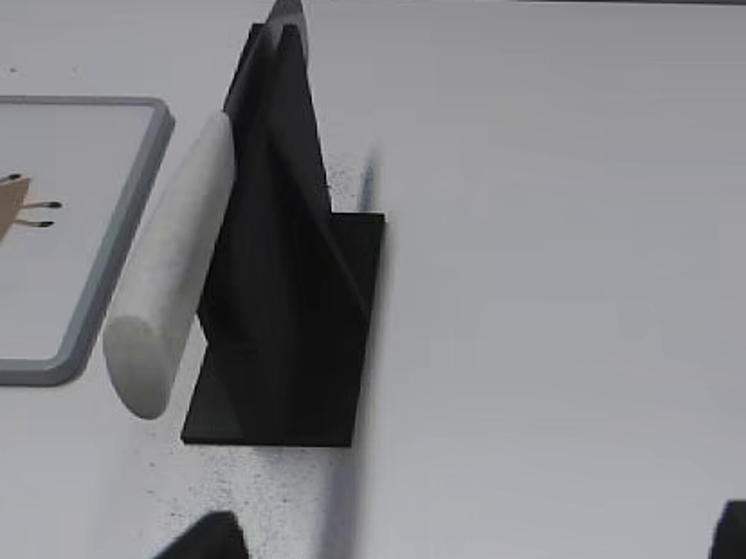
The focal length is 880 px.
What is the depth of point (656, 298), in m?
0.472
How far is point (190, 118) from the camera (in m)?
0.562
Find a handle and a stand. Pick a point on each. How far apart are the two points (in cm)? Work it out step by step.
Handle: pixel (168, 291), depth ≈ 27.1 cm
Stand: pixel (291, 265), depth ≈ 40.8 cm
Difference across the image ≈ 2.8 cm
Depth difference = 40.8 − 27.1 = 13.7 cm
Straight-line distance = √(difference across the image² + depth difference²) = √(2.8² + 13.7²) = 14.0 cm
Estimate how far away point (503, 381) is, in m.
0.439
